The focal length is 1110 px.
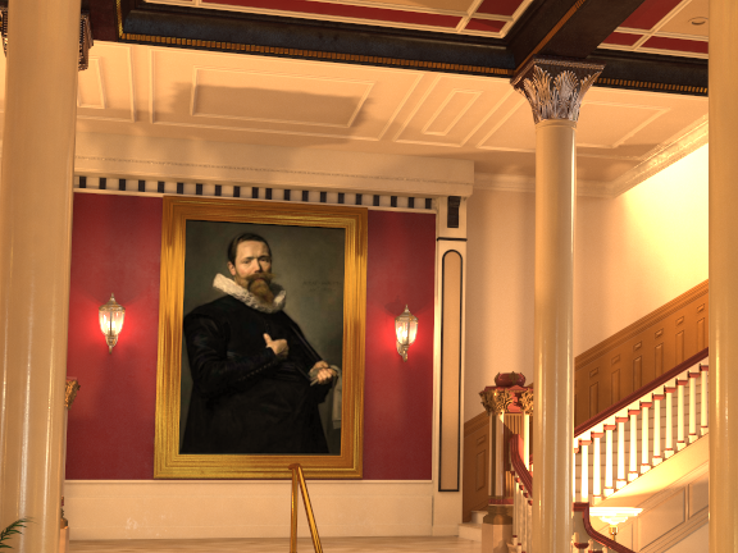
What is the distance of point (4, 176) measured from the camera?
5769mm

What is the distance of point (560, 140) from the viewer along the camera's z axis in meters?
9.74

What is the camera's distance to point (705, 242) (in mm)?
15536

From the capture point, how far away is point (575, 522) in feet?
30.5

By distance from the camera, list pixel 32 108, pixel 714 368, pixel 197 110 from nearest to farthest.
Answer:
pixel 32 108 < pixel 714 368 < pixel 197 110

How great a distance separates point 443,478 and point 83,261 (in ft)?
17.0

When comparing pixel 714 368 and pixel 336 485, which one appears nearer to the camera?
pixel 714 368

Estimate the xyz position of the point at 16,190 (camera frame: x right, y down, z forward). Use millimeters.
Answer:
(-1739, -414, 5711)

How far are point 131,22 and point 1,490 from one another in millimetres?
5245

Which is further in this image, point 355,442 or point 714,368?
point 355,442

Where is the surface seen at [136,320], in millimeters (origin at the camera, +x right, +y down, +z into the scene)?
(-2782, 552, 13702)

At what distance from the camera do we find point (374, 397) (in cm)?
1407

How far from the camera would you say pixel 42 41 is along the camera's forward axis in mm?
5843

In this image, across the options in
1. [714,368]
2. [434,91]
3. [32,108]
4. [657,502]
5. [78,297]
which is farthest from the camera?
[78,297]

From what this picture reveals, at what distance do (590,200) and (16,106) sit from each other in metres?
10.7

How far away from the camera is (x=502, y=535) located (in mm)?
10312

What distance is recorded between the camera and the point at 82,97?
1238cm

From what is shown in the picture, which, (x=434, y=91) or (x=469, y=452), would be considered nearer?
(x=434, y=91)

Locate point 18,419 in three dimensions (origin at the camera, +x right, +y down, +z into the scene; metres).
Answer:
(-1.69, 0.70, 5.51)

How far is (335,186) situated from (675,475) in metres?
5.69

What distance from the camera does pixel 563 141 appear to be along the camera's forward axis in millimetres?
9749

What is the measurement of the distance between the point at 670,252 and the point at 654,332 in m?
1.15

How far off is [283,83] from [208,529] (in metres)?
5.36
